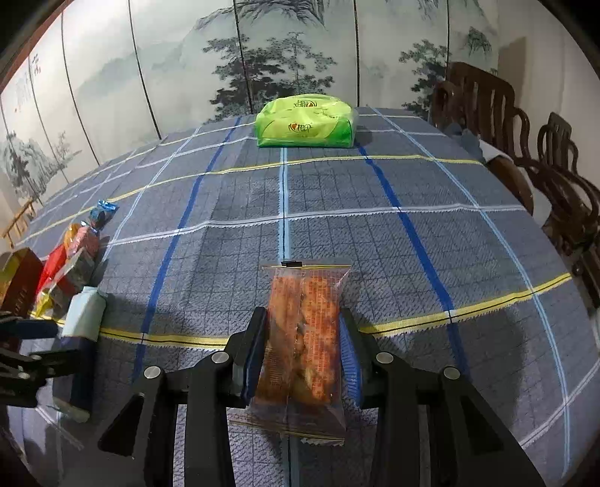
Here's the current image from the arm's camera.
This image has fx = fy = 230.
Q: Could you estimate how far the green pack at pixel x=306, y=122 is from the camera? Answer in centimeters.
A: 26.6
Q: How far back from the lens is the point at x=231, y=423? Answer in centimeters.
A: 9.2
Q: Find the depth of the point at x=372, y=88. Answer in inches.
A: 32.8
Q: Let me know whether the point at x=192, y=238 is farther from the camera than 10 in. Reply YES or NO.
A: NO
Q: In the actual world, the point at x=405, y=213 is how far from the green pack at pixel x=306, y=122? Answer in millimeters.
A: 178
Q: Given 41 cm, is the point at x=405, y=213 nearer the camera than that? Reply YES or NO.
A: YES
